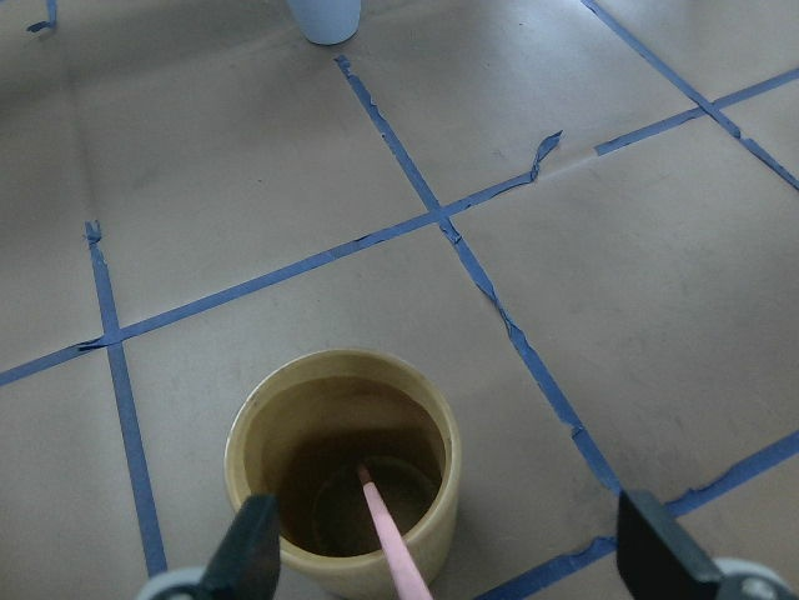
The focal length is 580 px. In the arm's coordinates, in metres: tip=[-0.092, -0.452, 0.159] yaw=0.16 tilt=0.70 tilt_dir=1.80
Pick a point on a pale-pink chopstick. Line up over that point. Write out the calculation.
Pale-pink chopstick: pixel (397, 561)
Spot straight below the gripper: (447, 596)
Offset right in the image ~ -0.015 m
Offset up in the image ~ -0.009 m (measured in the arm's xy plane; from this camera angle, the point appears above the landing spot)
Image right, in the arm's axes = (cos(yaw), sin(yaw)) = (cos(0.16), sin(0.16)) = (0.987, 0.159)
Image up, in the arm's axes = (-sin(yaw), cos(yaw)) = (-0.159, 0.987)
Move = offset right * image right + offset up * image up = -0.015 * (0.987, 0.159) + (-0.009) * (-0.159, 0.987) = (-0.013, -0.011) m
Target = tip + move = (-0.092, -0.452) + (-0.013, -0.011) = (-0.105, -0.463) m
Distance to move = sqrt((-0.013)**2 + (-0.011)**2) = 0.017 m
Already lined up (within 0.02 m)? 0.017 < 0.02, so yes
